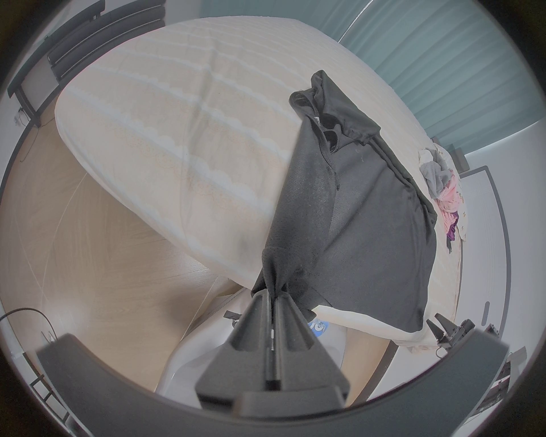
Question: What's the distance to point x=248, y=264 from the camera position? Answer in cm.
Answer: Roughly 14.5cm from the viewpoint.

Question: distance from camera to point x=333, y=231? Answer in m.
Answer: It's 0.181m away.

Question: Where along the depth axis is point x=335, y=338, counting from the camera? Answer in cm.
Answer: It's about 35.0cm away.

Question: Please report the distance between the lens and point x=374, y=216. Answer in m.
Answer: Around 0.218m.

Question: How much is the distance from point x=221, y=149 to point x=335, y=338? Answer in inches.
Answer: Roughly 21.4in in a straight line.

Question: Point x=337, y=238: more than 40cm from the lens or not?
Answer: no

